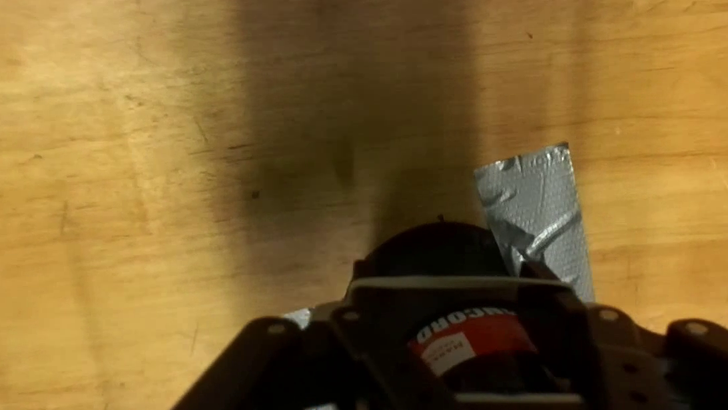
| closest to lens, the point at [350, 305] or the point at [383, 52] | The point at [350, 305]. |
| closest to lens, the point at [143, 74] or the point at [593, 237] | The point at [143, 74]. |
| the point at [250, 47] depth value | 22.1 cm. |
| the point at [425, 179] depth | 24.2 cm. |
